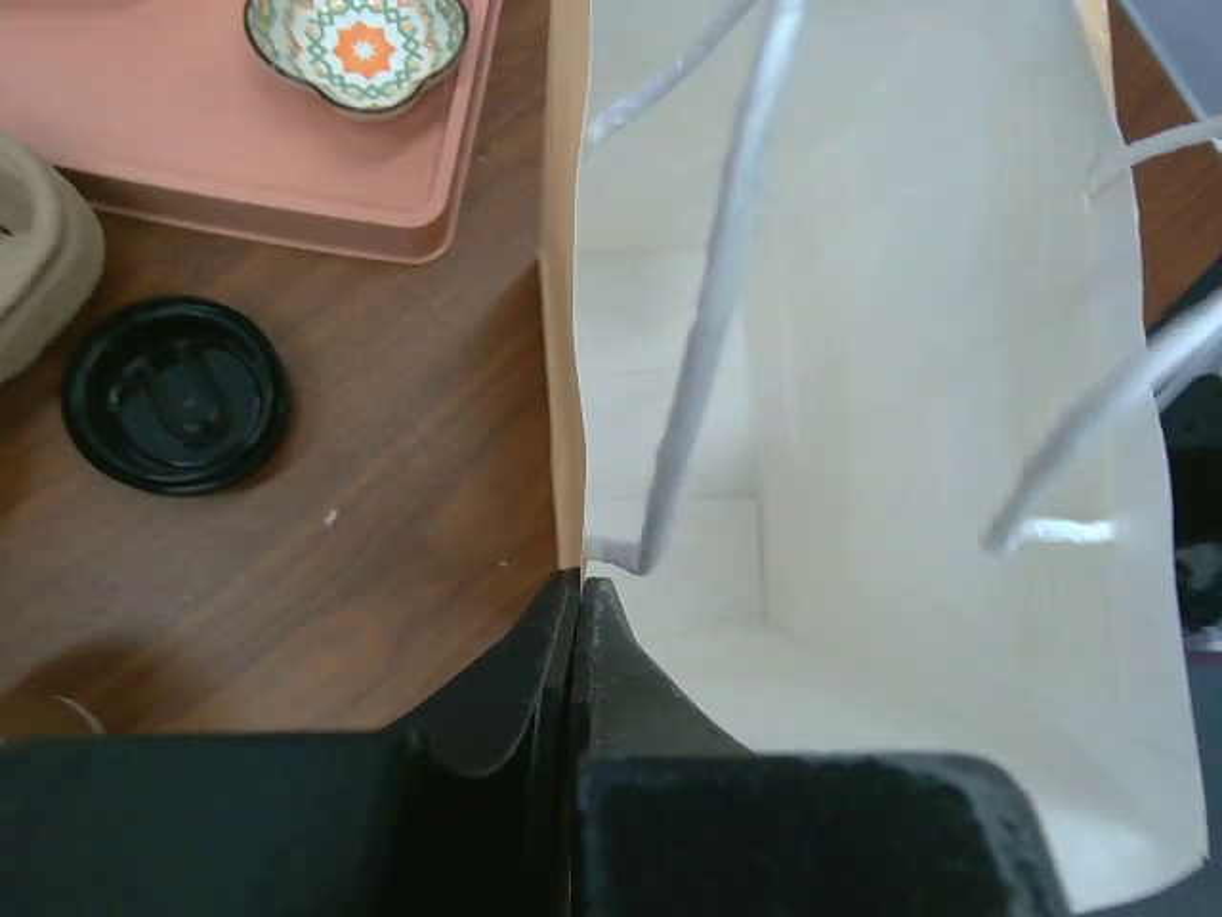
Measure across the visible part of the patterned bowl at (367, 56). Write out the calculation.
Real size ≈ 8.8 cm
Opposite edges: (262, 59), (459, 59)
Size in pixels = 459 − 262 = 197 px
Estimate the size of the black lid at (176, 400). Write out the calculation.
Real size ≈ 8.9 cm
Opposite edges: (176, 297), (176, 493)
Size in pixels = 493 − 297 = 196 px
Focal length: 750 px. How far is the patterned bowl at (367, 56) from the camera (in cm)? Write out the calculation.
Distance from the camera = focal length × real size / size in pixels = 750 × 8.8 / 197 = 33.5 cm
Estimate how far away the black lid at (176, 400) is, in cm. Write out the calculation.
Distance from the camera = focal length × real size / size in pixels = 750 × 8.9 / 196 = 34.1 cm
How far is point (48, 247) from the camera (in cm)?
28.0
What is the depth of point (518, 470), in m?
0.40
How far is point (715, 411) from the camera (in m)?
0.37
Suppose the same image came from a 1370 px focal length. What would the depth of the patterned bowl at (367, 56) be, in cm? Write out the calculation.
Distance from the camera = focal length × real size / size in pixels = 1370 × 8.8 / 197 = 61.2 cm
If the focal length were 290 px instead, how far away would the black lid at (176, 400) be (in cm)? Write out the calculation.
Distance from the camera = focal length × real size / size in pixels = 290 × 8.9 / 196 = 13.2 cm
